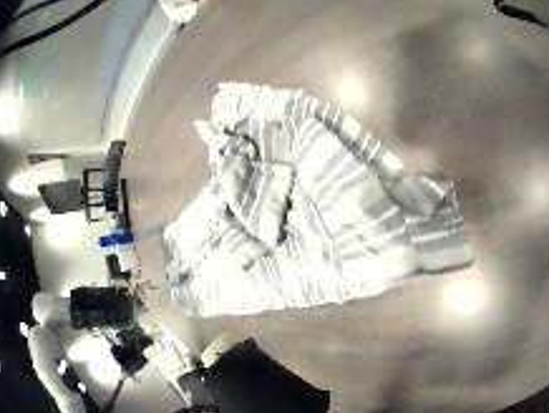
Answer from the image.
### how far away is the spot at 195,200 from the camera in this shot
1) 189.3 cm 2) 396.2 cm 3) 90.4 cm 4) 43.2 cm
4

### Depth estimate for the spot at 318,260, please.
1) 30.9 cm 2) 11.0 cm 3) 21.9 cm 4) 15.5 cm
3

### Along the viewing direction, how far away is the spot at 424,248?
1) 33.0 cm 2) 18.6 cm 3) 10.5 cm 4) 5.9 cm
3

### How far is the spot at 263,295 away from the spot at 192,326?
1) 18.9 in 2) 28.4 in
1

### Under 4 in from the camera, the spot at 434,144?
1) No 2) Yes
1

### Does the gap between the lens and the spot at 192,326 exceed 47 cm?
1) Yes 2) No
1

